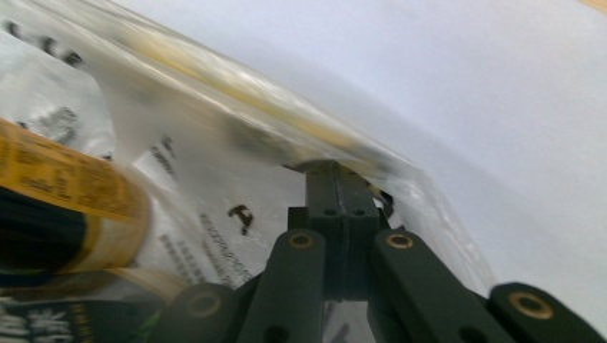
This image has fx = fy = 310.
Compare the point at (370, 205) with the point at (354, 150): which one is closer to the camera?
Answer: point at (370, 205)
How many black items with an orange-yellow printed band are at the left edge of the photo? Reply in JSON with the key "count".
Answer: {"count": 1}
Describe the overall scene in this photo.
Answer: A dark gripper reaches in from the bottom of the view with its jaws closed or nearly closed at a clear plastic bag printed with black text. Packaged items in dark and yellow-orange colours sit at the left, and a plain pale surface fills the upper right.
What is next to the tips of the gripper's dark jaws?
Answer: The clear printed plastic film is next to the tips of the gripper's jaws.
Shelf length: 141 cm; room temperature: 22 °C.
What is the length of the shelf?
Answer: The shelf is 141 cm long.
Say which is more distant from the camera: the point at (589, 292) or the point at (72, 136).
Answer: point at (72, 136)
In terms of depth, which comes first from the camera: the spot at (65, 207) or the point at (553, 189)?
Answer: spot at (65, 207)
